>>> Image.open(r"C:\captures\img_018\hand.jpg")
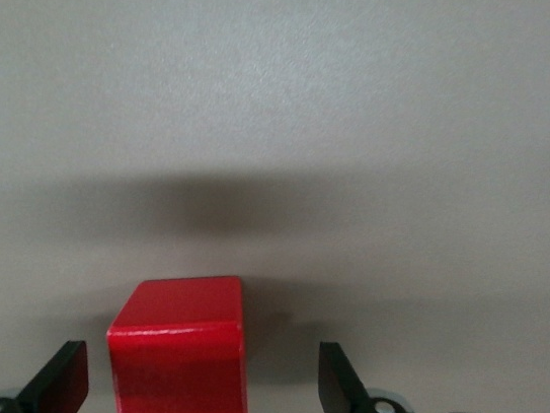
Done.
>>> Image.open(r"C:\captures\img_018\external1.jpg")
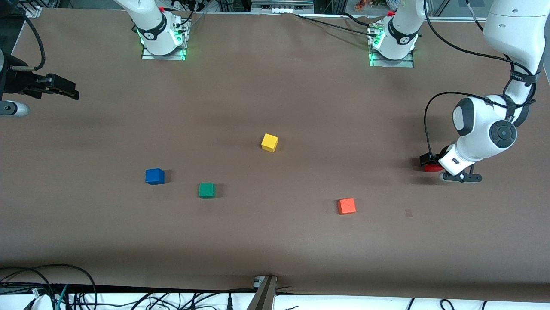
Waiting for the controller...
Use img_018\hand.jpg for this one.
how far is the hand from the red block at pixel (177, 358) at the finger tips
The gap from the gripper tips to the red block at pixel (177, 358) is around 0.040 m.

